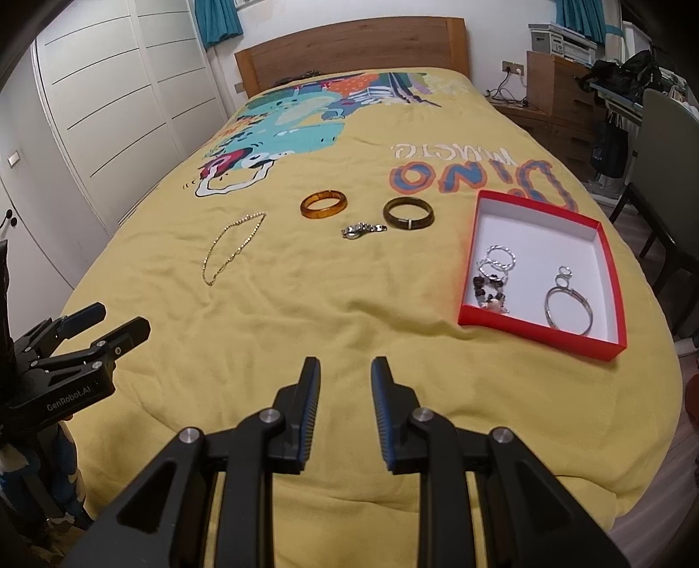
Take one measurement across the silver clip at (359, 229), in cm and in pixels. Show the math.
Real span ≈ 5.7 cm
Edges: (342, 234), (380, 224)
Span in pixels = √((380 − 342)² + (234 − 224)²) = 39 px
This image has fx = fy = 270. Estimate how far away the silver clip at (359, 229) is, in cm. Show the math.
Distance = focal length × real span ÷ span in pixels = 270 × 5.7 ÷ 39 = 39.5 cm
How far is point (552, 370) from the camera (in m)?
0.197
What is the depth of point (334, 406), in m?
0.223
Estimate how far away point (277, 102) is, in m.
1.194
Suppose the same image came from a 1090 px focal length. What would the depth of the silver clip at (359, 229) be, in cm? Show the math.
Distance = focal length × real span ÷ span in pixels = 1090 × 5.7 ÷ 39 = 159.3 cm
